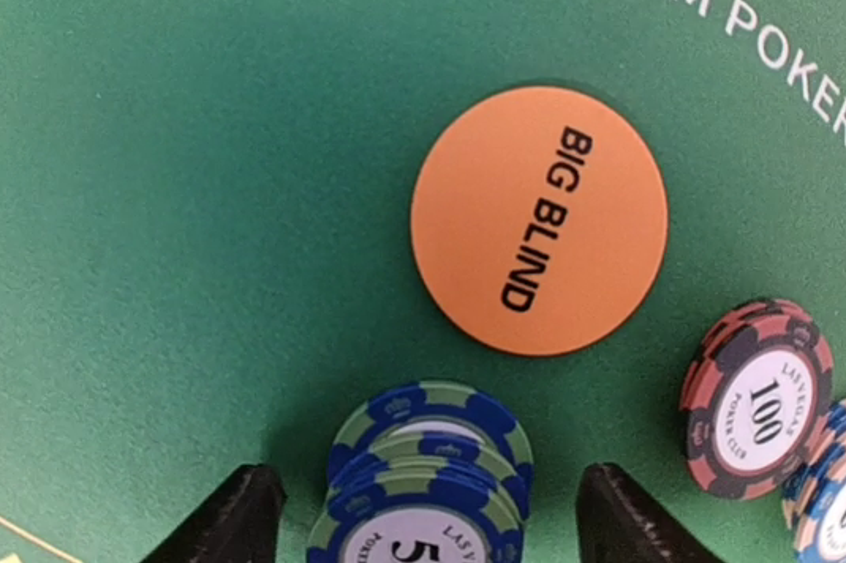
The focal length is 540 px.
fingertips → the orange disc - 59 mm
